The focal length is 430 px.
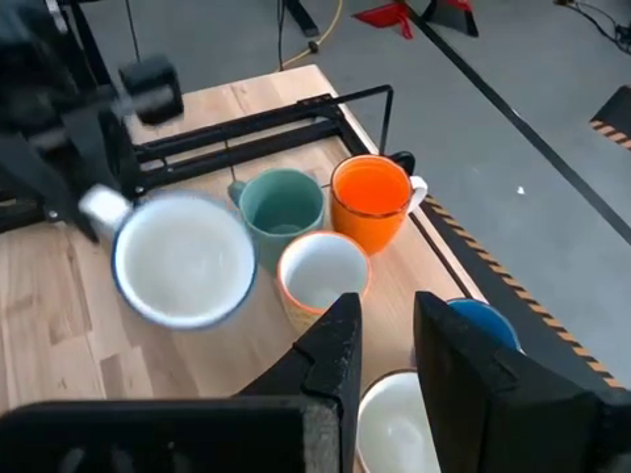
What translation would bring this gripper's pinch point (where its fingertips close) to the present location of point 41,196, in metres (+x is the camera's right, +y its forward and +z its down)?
(-0.189, 0.170, -0.043)

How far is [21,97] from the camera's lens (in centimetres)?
27.9

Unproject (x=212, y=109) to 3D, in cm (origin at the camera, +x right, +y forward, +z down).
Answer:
(-16.9, 72.1, -21.0)

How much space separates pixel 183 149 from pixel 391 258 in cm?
35.8

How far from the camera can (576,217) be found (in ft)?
5.59

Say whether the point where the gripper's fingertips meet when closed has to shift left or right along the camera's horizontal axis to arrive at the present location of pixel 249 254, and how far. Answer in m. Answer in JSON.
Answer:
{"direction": "left", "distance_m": 0.062}

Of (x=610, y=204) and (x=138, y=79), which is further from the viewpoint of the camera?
(x=610, y=204)

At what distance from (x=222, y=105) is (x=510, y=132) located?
170.3 centimetres

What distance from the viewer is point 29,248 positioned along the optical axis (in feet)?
1.87

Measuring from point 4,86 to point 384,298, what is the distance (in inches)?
15.11

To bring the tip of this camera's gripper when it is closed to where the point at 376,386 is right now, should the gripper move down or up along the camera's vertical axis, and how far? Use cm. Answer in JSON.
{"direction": "down", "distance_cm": 9.7}

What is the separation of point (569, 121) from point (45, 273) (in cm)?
229.9

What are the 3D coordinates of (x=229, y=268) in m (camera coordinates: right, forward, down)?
(-0.055, 0.279, 0.021)

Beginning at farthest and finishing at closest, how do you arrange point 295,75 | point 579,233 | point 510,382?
point 579,233 > point 295,75 > point 510,382

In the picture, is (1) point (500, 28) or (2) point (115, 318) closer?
(2) point (115, 318)

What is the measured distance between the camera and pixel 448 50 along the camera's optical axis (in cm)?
234.9

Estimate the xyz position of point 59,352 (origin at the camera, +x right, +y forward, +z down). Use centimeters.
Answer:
(-28.4, 49.7, 13.0)

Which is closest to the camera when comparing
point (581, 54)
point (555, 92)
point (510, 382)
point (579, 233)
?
point (510, 382)

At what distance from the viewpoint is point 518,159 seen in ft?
6.18

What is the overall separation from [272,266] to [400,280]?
0.500ft

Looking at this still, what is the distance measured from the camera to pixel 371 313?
482 mm

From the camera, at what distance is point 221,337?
511 millimetres

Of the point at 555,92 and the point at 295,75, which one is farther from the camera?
the point at 555,92

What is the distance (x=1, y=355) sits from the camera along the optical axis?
1.621 feet

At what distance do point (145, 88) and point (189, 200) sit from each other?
0.10 metres

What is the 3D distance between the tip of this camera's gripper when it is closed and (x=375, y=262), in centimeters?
41.5

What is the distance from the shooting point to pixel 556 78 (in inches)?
88.61
